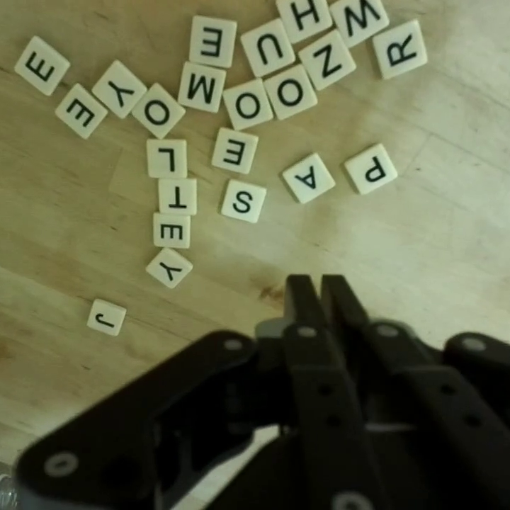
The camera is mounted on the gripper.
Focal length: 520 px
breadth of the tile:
0.8 inches
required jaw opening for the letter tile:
0.7 inches
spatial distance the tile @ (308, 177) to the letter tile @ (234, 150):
1.5 inches
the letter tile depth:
9.5 inches
